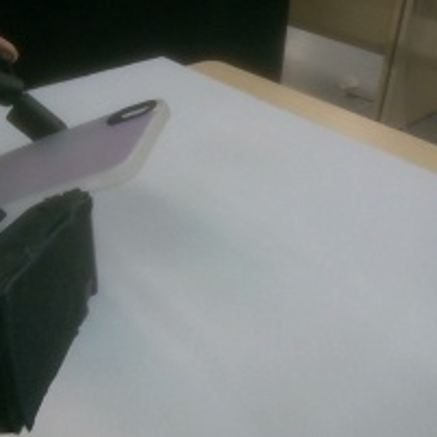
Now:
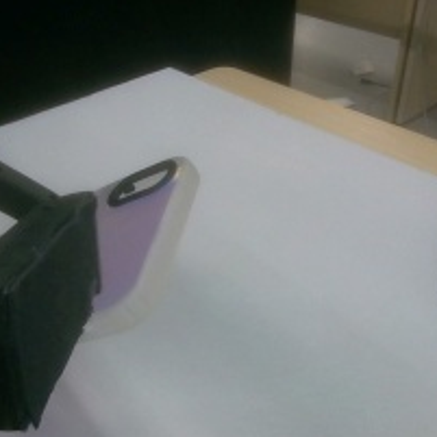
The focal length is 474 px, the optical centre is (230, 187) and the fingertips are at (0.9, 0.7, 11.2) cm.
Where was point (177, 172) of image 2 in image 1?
[155, 107]
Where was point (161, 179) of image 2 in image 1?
[143, 111]
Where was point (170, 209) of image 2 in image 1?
[147, 131]
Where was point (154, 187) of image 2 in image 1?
[137, 114]
